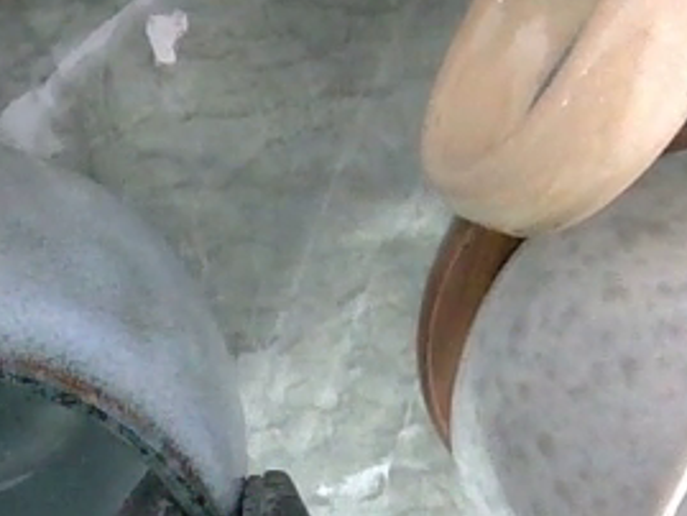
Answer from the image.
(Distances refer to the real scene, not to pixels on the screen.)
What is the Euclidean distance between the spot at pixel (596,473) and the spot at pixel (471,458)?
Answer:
approximately 38 millimeters
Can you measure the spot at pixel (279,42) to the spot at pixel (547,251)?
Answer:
approximately 67 millimeters
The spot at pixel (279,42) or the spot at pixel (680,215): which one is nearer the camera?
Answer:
the spot at pixel (680,215)
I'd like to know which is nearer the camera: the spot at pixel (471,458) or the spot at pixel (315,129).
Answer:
the spot at pixel (471,458)
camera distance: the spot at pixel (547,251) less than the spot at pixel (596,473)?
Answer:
no
